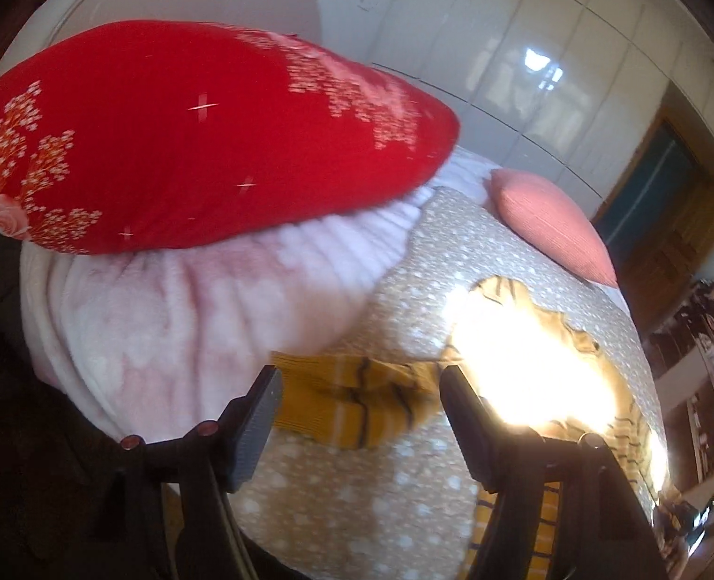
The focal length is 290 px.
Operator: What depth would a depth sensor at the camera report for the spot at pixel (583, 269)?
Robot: 57.5 cm or so.
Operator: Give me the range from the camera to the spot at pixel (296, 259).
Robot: Somewhere near 34.6 cm.
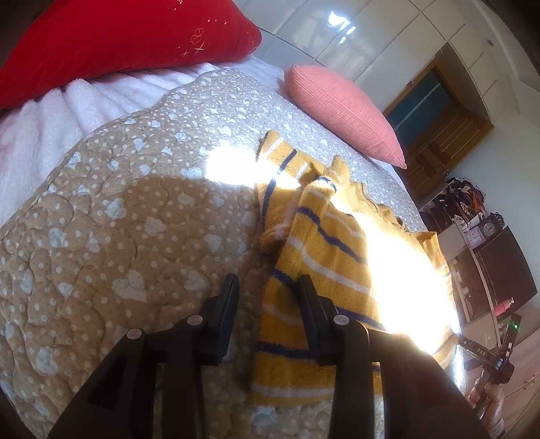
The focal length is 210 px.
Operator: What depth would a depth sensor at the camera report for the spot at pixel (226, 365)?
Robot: 8.4 cm or so.
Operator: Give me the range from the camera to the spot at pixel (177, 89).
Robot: Somewhere near 20.8 cm.
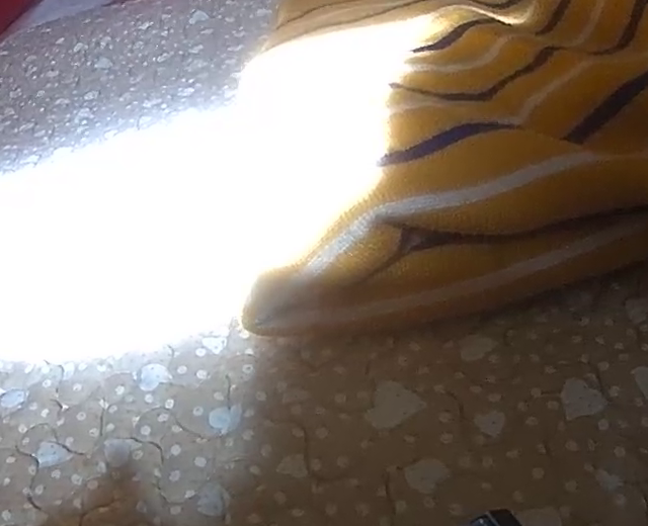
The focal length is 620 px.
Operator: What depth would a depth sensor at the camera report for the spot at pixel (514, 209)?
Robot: 17.4 cm or so.
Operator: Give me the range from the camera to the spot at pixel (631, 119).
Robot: Somewhere near 17.5 cm.
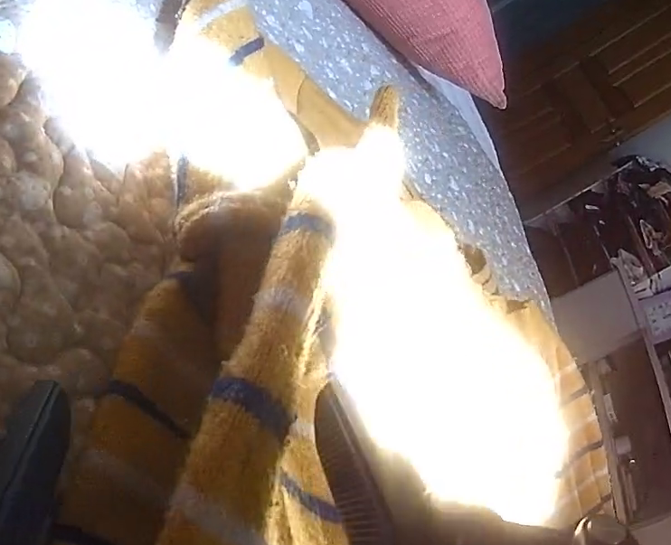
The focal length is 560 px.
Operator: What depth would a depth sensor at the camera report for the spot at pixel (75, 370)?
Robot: 11.9 cm or so.
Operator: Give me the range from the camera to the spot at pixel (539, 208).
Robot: Somewhere near 250.2 cm.
